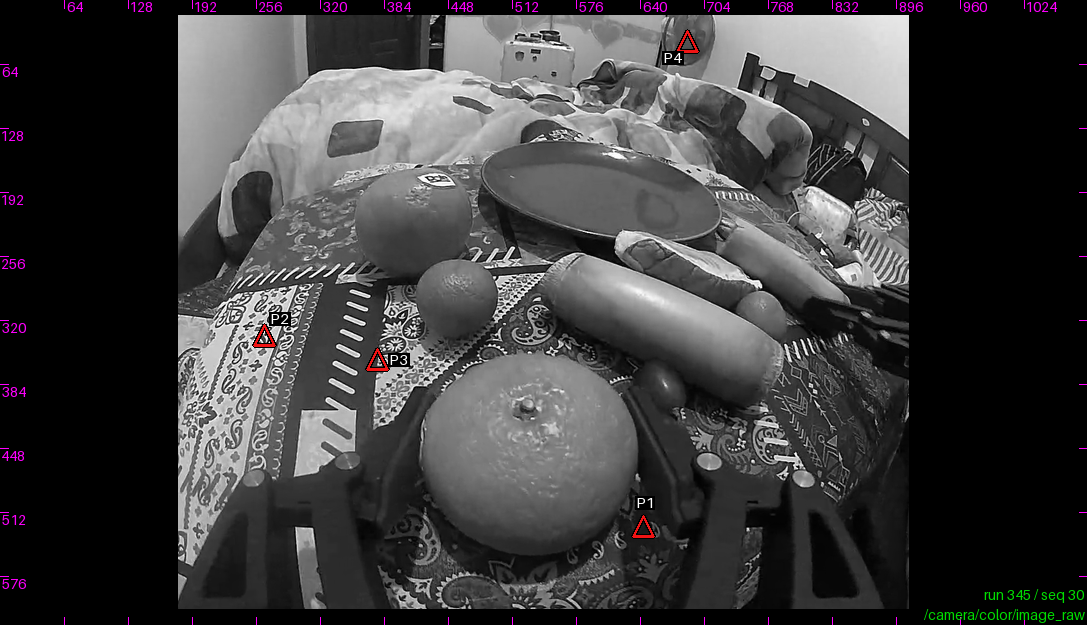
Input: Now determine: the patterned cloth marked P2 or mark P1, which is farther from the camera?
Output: The patterned cloth marked P2
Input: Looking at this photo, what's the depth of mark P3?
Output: Approximately 14.0 cm
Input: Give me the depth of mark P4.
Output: Approximately 126.8 cm
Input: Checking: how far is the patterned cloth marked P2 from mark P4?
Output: Approximately 202.3 cm
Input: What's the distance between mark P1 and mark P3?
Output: Approximately 12.7 cm
